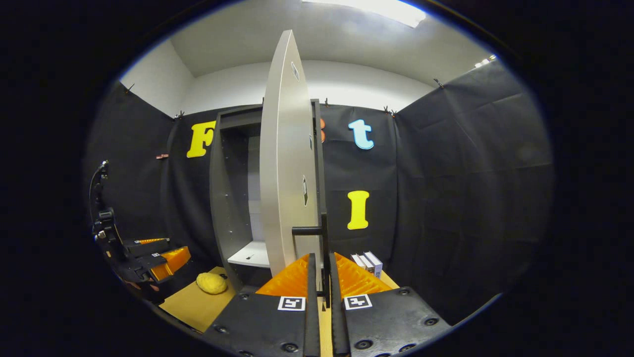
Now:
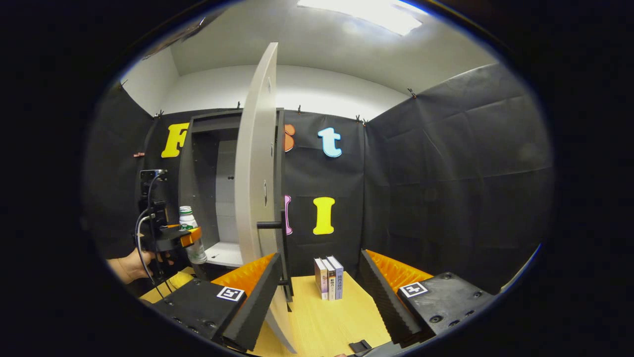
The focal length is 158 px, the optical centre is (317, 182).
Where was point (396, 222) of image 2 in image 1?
[431, 216]
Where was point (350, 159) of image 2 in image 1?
[382, 151]
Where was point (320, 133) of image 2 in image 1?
[350, 125]
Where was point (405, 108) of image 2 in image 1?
[434, 98]
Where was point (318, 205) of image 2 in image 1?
[353, 198]
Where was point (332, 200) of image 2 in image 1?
[366, 193]
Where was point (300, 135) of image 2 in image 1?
[330, 128]
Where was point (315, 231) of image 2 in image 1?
[349, 226]
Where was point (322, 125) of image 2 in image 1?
[352, 117]
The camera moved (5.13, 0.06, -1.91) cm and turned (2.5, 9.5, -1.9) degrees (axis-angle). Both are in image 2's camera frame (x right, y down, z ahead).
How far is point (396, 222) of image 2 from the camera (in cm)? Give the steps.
Same point in image 1: (431, 216)
Lens distortion: too large to triangulate
Depth by eye ≈ 79.5 cm
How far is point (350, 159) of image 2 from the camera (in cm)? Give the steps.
Same point in image 1: (382, 151)
Lens distortion: small
With the camera's turn undone = (382, 151) rotated by (-2.5, -9.5, 1.9) degrees = (354, 161)
Parallax in x = 354 - 350 = 4 px, too small to triangulate
Depth by eye ≈ 115.2 cm
